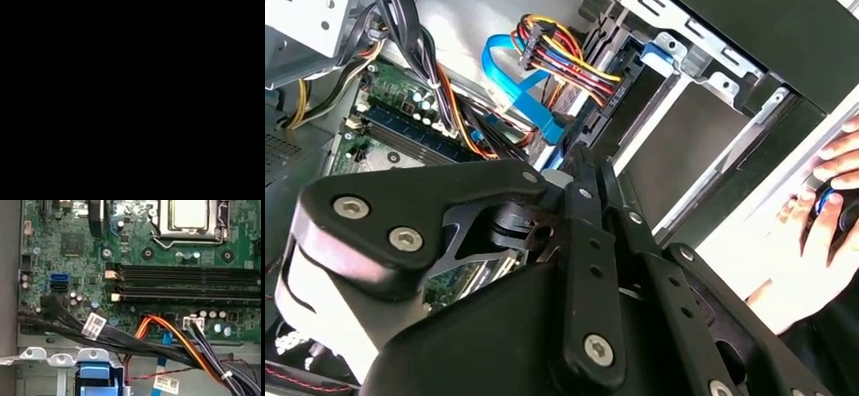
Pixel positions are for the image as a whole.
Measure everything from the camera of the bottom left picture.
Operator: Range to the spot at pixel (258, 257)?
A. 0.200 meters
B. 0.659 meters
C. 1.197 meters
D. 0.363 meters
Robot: D
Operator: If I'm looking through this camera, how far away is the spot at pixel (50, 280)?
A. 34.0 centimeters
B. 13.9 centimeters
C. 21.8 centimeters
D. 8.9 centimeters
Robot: A
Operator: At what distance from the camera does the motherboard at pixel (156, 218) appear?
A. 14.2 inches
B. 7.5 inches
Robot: A
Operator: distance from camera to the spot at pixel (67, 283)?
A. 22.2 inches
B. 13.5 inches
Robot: B
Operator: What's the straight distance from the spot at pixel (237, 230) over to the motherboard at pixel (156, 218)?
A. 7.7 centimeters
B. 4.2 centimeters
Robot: A
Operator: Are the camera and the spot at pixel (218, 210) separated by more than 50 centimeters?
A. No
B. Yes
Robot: A
